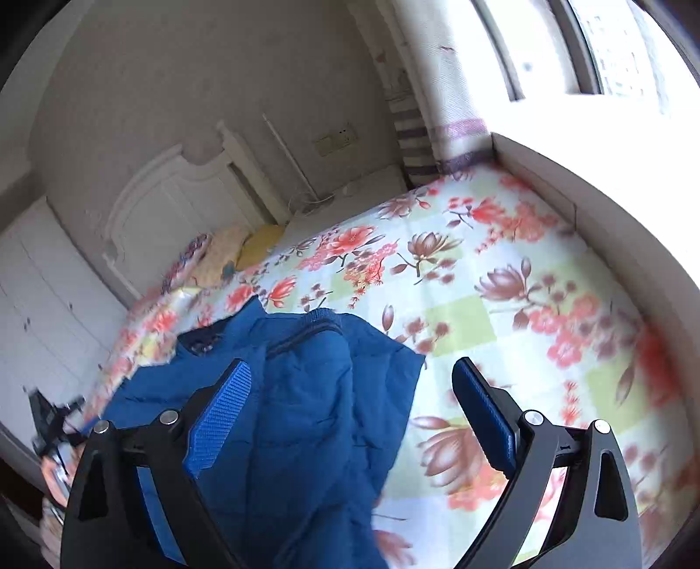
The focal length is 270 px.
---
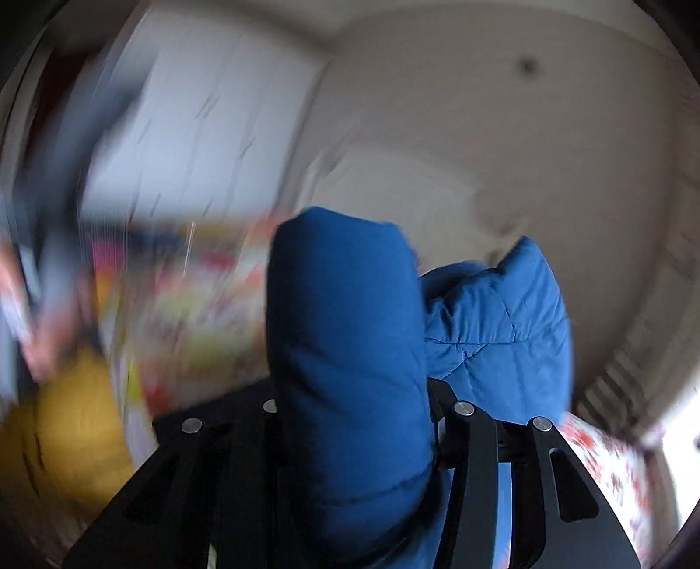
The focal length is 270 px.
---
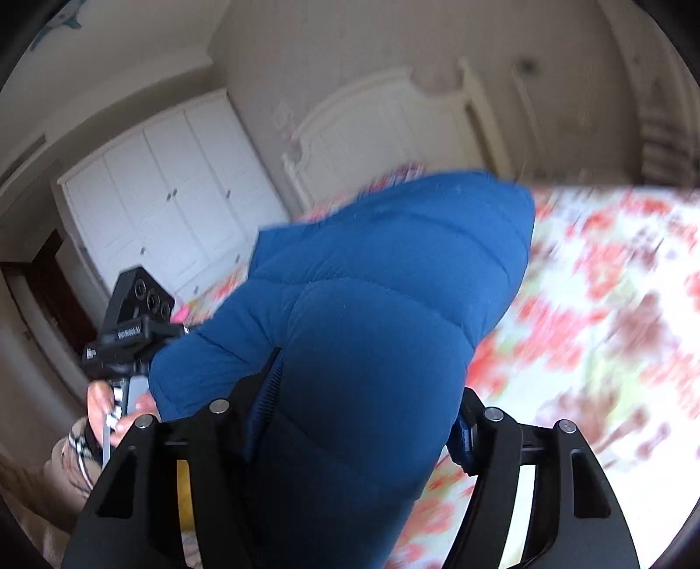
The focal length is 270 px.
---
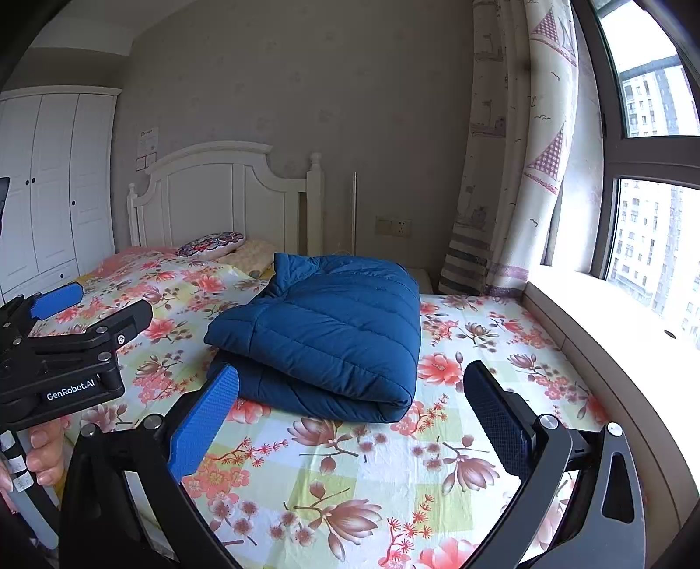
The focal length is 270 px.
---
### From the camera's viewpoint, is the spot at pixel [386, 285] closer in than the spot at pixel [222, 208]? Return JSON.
{"value": true}

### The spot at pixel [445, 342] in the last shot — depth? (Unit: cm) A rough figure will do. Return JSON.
{"value_cm": 46}

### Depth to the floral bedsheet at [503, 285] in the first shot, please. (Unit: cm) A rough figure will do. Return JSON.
{"value_cm": 23}

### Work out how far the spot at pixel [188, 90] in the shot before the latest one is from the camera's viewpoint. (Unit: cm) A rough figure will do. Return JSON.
{"value_cm": 167}

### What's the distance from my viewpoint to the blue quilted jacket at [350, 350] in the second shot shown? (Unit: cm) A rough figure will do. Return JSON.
{"value_cm": 7}

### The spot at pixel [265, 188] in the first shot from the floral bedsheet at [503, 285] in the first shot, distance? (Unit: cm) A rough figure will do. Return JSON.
{"value_cm": 113}

